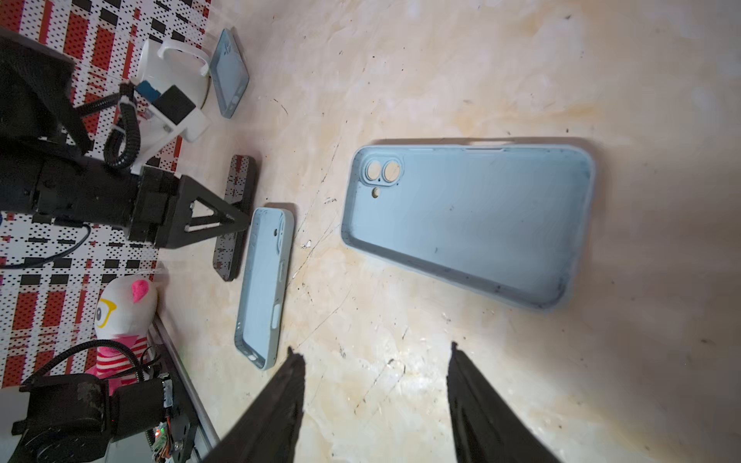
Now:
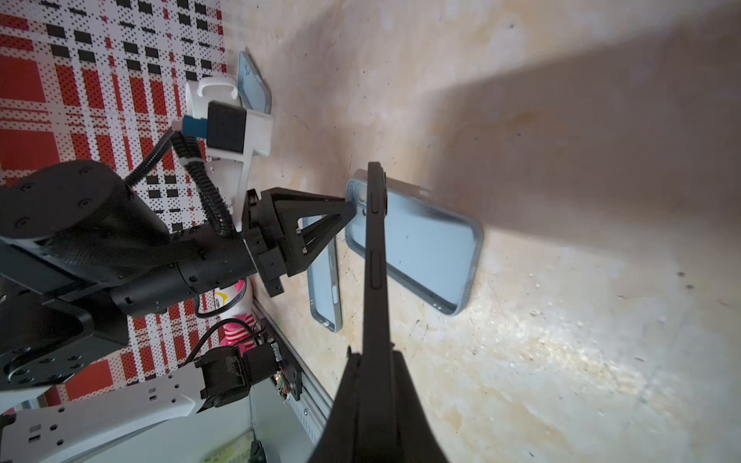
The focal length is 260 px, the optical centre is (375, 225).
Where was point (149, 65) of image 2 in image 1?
[104, 11]
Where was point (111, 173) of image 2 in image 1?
moved
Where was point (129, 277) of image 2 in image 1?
moved
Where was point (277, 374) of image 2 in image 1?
[159, 427]
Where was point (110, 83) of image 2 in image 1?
[40, 8]
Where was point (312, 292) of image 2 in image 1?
[243, 312]
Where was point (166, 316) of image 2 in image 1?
[5, 323]
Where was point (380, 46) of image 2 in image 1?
[400, 31]
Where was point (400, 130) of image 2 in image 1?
[408, 121]
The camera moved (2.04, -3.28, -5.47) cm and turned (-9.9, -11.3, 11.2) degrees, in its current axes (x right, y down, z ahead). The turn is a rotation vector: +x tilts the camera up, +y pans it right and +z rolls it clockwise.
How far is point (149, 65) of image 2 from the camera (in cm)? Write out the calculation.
Same point in image 1: (104, 11)
Lens distortion: small, but non-square pixels can throw off triangulation
Depth by eye ≈ 56.8 cm
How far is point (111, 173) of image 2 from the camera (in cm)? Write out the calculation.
Same point in image 1: it moved, so can't triangulate
Depth by eye ≈ 16.5 cm
